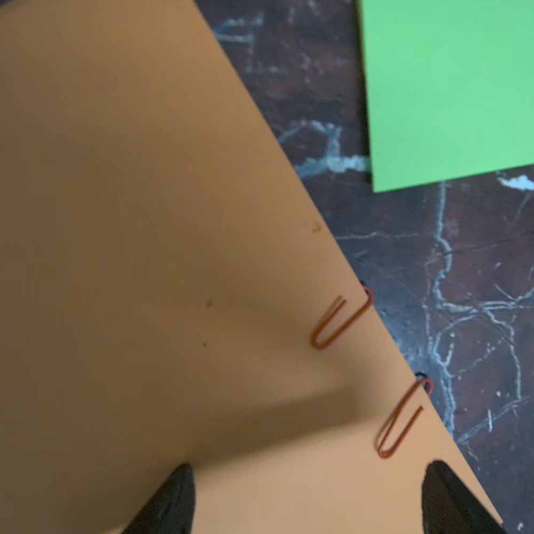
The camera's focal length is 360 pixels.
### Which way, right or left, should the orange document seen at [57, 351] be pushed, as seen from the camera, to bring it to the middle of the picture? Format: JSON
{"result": "right"}

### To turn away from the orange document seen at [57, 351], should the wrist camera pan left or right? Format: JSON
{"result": "right"}

